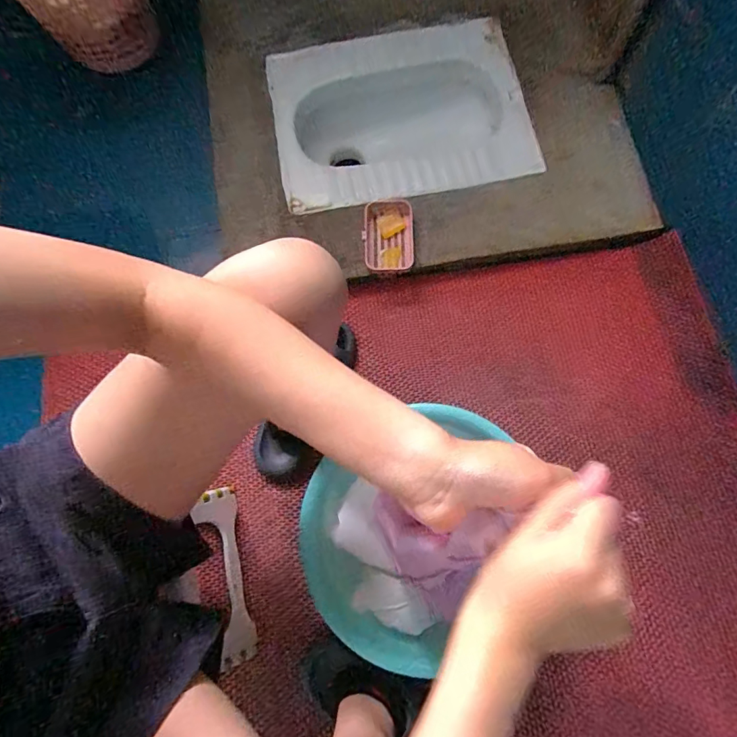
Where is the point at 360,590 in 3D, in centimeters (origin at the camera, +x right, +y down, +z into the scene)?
(-0.8, 29.1, 58.4)

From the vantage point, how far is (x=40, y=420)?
37.5 cm

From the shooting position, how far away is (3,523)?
0.372 meters

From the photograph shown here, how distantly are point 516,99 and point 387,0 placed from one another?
0.336 meters

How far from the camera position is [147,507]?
1.381 ft

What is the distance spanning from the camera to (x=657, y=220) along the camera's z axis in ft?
2.499

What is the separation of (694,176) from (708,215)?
70 mm

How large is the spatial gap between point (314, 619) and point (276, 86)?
97.8 centimetres

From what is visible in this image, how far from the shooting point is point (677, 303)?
2.407ft

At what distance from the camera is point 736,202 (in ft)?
2.218

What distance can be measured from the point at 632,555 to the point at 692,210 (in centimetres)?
60.8

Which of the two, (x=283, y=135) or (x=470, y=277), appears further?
(x=283, y=135)

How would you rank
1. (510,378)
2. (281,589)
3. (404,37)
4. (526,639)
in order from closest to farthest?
(526,639), (281,589), (510,378), (404,37)

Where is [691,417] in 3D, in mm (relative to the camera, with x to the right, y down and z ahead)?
(541, 83, 705)

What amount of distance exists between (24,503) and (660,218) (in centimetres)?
97.0

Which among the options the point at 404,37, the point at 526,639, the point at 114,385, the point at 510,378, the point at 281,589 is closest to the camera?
the point at 526,639

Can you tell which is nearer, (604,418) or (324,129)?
(604,418)

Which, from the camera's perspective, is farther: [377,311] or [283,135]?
[283,135]

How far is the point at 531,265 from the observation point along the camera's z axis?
786 mm

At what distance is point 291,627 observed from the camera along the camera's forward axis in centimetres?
66.2

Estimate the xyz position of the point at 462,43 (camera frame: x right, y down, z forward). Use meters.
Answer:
(0.194, -0.662, 0.885)

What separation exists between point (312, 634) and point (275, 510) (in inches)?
7.35

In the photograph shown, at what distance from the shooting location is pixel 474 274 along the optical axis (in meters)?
0.791
